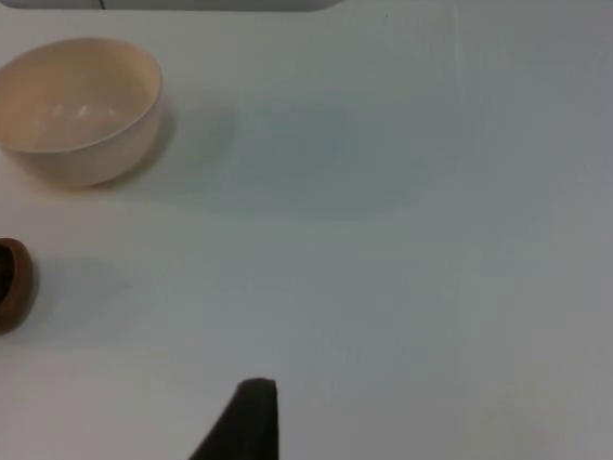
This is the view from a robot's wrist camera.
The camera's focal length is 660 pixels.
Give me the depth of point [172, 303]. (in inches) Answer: 18.7 in
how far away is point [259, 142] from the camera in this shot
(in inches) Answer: 23.0 in
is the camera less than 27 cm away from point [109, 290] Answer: no
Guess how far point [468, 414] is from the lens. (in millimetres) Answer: 408 mm
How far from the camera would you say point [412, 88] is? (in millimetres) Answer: 624 mm
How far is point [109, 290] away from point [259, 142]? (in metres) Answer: 0.188 m
